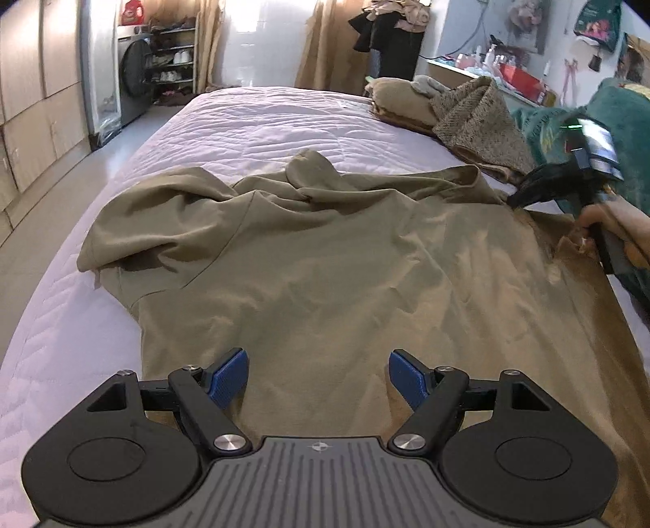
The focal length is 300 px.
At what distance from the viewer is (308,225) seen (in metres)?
0.24

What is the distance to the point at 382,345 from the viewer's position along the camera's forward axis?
0.18 metres

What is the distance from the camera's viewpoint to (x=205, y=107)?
493 mm

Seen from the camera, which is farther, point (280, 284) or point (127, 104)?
point (127, 104)

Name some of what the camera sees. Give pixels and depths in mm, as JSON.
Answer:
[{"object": "bed", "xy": [267, 126], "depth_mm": 424}, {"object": "shirt", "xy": [325, 260], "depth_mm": 231}]

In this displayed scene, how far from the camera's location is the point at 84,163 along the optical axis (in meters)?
1.34

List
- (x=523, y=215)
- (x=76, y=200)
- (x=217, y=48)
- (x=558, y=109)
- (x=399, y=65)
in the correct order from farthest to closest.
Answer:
(x=217, y=48) → (x=399, y=65) → (x=76, y=200) → (x=558, y=109) → (x=523, y=215)

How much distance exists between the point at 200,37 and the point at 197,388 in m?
3.11

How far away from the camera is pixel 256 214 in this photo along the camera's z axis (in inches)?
8.70

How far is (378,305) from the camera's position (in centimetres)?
20.5

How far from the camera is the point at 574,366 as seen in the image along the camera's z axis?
7.57 inches

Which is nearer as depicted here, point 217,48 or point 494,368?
point 494,368

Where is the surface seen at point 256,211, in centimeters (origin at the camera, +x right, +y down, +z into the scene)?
(-4.9, -5.3, 22.1)

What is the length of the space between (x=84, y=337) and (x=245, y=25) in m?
3.09

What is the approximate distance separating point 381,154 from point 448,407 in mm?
412

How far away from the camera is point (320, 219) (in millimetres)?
249

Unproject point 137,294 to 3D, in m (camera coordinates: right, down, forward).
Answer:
(-0.115, 0.008, 0.166)

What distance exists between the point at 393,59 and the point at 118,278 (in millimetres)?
2159
